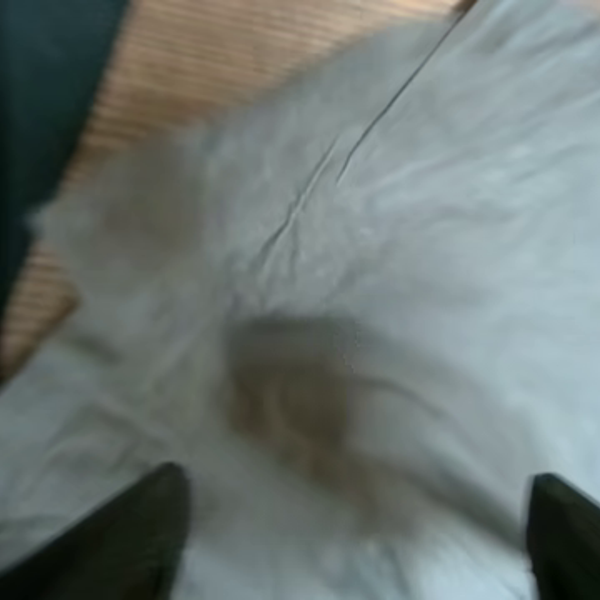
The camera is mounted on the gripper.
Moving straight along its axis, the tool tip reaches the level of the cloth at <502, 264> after 10.8 cm.
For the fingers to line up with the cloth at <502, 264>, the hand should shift 5.0 cm to the right.
